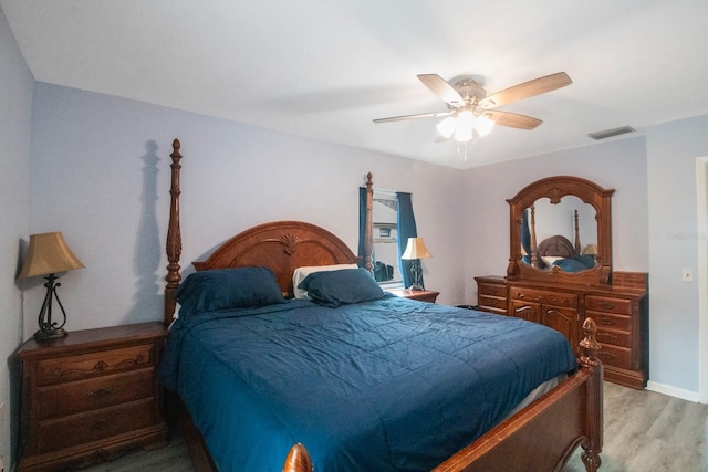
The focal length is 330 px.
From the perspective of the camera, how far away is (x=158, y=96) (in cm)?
251

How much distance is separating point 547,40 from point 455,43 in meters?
0.49

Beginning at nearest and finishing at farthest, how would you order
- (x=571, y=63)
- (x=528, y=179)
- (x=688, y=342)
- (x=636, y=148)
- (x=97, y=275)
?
(x=571, y=63)
(x=97, y=275)
(x=688, y=342)
(x=636, y=148)
(x=528, y=179)

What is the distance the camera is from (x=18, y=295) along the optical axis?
79.7 inches

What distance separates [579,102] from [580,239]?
1.78 m

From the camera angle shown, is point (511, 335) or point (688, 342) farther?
point (688, 342)

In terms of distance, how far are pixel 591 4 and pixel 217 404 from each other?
2.45 metres

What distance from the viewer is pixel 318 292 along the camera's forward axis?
282 centimetres

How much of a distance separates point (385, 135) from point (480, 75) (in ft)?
4.44

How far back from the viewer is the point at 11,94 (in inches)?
69.6

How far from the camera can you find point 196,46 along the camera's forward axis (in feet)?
6.14

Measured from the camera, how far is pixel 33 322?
2174 mm

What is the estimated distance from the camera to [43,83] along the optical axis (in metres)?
2.25

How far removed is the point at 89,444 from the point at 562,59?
3.63 meters

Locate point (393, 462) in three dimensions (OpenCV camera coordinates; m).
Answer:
(0.12, 0.69, 1.01)

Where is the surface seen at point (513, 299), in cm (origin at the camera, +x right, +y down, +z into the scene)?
(192, 76, 398)

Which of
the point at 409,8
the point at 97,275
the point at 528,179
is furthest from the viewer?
the point at 528,179

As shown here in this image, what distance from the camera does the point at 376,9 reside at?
62.0 inches

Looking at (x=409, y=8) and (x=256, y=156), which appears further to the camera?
(x=256, y=156)

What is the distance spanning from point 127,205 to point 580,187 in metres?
4.46

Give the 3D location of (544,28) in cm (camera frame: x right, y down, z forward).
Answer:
(97, -106, 170)

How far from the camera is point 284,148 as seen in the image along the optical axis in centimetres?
332
